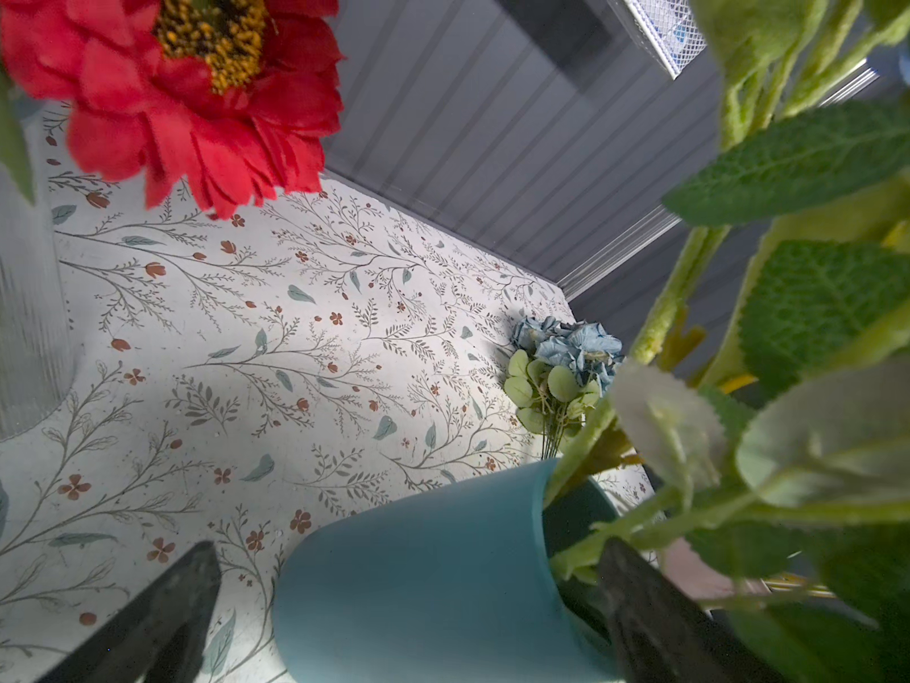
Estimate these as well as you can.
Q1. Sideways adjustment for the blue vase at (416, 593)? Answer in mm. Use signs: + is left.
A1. -5

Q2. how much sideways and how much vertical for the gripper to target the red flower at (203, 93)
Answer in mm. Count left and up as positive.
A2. 45, 96

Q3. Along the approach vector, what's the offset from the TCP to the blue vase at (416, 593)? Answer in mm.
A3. 39

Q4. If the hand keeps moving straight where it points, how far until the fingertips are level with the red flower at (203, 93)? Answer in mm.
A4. 40

